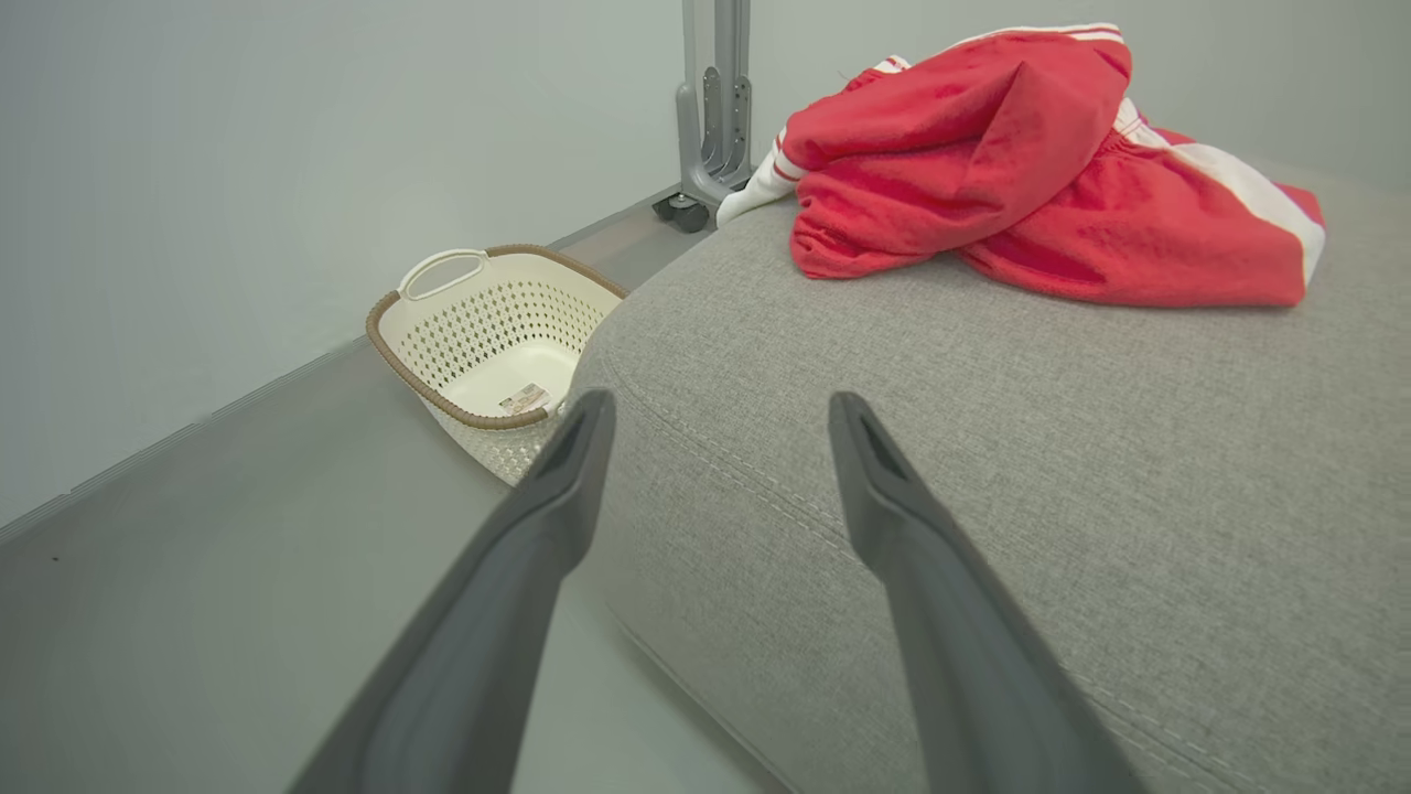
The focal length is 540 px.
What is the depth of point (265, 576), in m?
0.47
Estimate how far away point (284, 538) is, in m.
0.50
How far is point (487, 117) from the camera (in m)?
0.66
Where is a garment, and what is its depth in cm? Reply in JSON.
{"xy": [982, 152], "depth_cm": 22.7}
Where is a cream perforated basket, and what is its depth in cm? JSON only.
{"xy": [477, 338], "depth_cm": 64.5}
